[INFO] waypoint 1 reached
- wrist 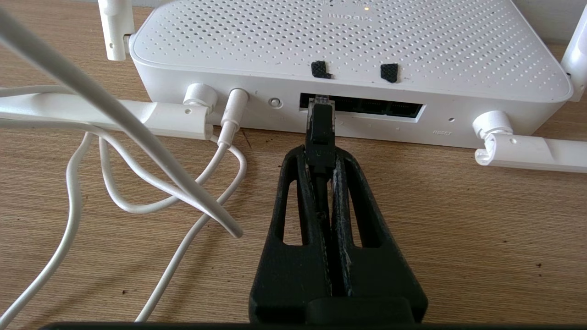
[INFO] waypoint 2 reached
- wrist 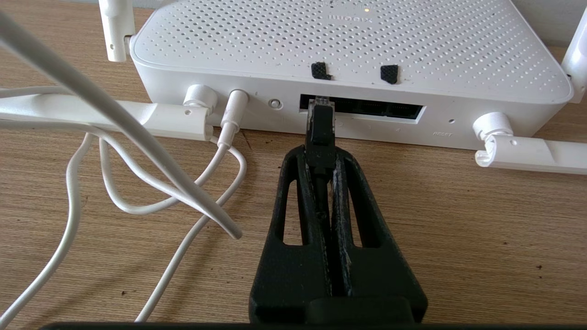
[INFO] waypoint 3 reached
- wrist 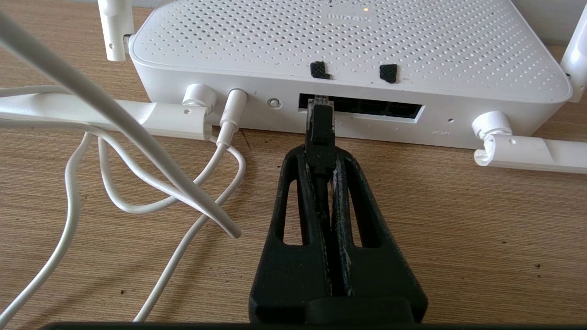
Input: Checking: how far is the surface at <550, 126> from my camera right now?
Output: 6.3 inches
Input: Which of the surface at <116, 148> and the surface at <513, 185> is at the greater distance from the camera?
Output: the surface at <513, 185>
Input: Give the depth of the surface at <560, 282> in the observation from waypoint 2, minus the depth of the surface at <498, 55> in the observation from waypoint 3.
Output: -1.0 inches
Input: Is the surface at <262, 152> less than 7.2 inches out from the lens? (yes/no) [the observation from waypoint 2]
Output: yes
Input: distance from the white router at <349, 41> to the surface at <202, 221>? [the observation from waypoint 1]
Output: 3.9 inches
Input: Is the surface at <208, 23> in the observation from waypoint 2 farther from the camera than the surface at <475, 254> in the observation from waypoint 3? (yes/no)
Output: yes
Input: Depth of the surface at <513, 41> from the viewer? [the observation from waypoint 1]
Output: 5.6 inches
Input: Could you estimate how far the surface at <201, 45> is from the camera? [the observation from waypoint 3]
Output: 5.1 inches
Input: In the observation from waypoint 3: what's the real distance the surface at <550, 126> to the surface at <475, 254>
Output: 3.8 inches
